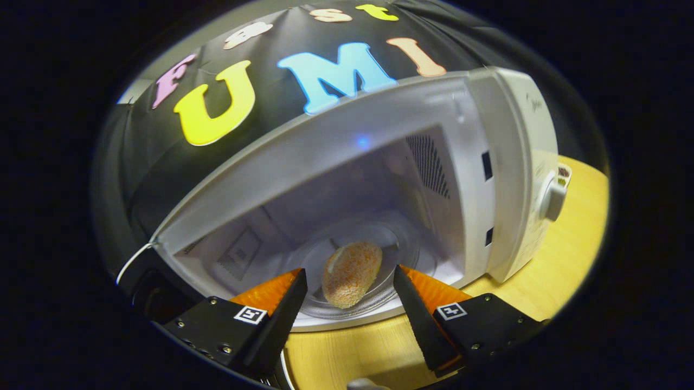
**From the viewpoint of this shot, is pixel x=218, y=136 under 30 inches away? Reply YES or NO.**
YES

**So how far is pixel x=218, y=136 from pixel x=310, y=89? Use inches. Roughly is fine. Say it as you would aloud.**
Thirteen inches

**Tell me the distance from the camera to pixel x=484, y=263. Use inches. Roughly is fine. Say it as you would aloud.**
Five inches

**farther from camera: pixel x=310, y=89 than pixel x=398, y=309? Reply YES or NO.**
YES

**What's the 3D distance pixel x=484, y=263 to pixel x=398, y=309? Use inches. Roughly is fine. Say it as you would aloud.**
Four inches

**I'm trying to tell which is farther from the camera, pixel x=268, y=94 or pixel x=439, y=270.**
Pixel x=268, y=94

**How far apart, point to point, are pixel x=268, y=94 and pixel x=439, y=270? Use inches. Roughly is fine. Say it as you would aloud.**
Twenty-four inches

**Distance of pixel x=232, y=166 from the lens? Use inches. Roughly is fine. Say it as you would aloud.**
Three inches

